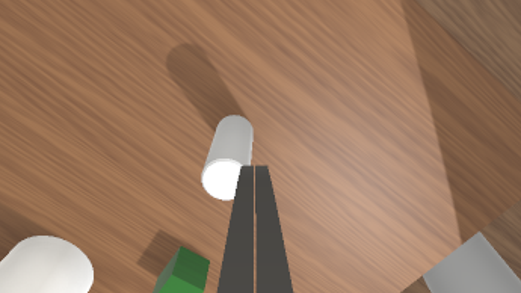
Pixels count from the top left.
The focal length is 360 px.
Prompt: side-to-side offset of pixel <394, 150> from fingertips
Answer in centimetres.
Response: Right: 11.7cm

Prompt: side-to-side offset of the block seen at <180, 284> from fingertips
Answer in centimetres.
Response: Left: 6.4cm

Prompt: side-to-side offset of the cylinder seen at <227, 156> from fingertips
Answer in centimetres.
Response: Left: 1.7cm

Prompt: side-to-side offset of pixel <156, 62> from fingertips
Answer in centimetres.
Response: Left: 7.6cm

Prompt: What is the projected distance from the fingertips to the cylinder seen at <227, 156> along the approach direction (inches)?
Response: 2.3in

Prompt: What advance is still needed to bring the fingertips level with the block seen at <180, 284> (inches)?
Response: 3.9in

